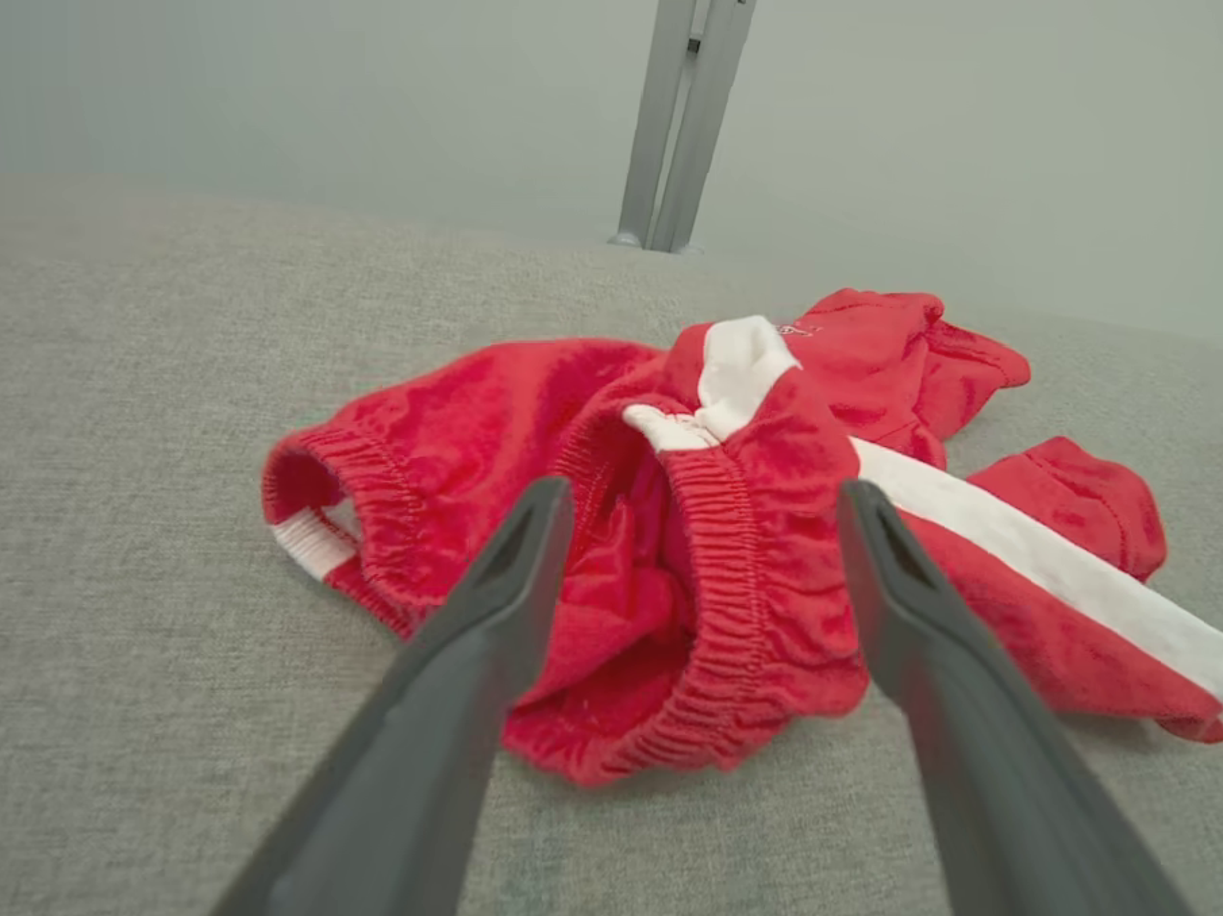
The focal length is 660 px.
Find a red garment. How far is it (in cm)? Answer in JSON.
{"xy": [706, 454], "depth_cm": 16.1}
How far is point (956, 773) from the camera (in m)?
0.064
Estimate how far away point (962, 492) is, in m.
0.215
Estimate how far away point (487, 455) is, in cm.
18.1
